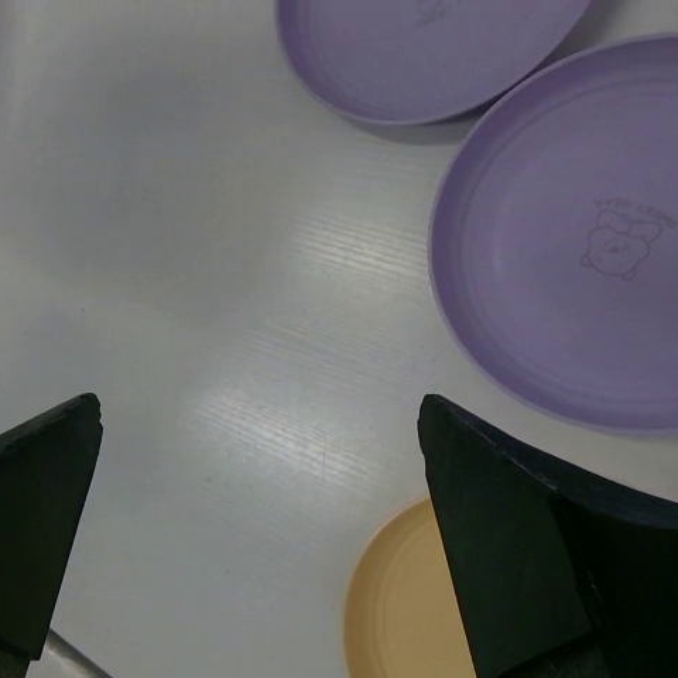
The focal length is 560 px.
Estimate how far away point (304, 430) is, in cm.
37.6
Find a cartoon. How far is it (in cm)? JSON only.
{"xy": [622, 240], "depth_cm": 29.3}
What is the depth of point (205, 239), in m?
0.416
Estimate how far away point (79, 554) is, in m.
0.472
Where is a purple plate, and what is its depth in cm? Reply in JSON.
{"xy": [389, 62], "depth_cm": 35.2}
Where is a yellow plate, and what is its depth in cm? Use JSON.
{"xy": [401, 615], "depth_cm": 34.0}
